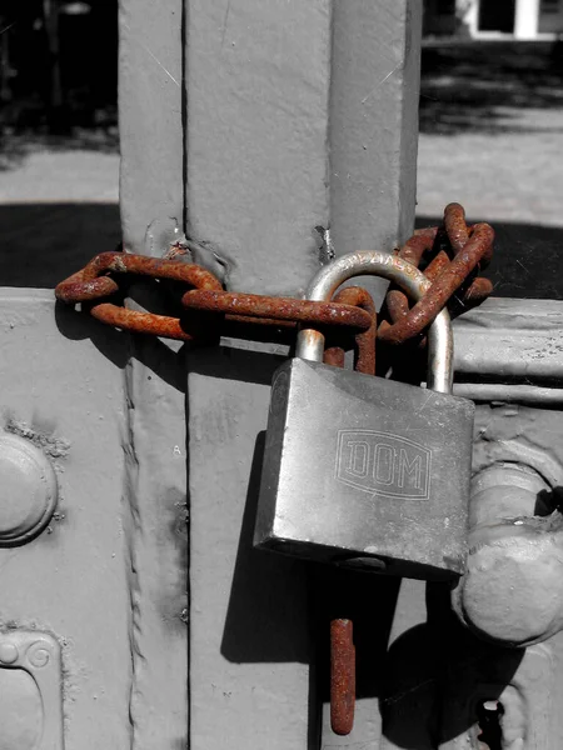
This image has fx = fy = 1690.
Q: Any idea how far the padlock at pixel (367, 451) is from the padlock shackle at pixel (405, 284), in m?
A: 0.049
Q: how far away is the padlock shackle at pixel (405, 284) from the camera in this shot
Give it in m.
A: 0.449
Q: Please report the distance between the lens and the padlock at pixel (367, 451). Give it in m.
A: 0.430
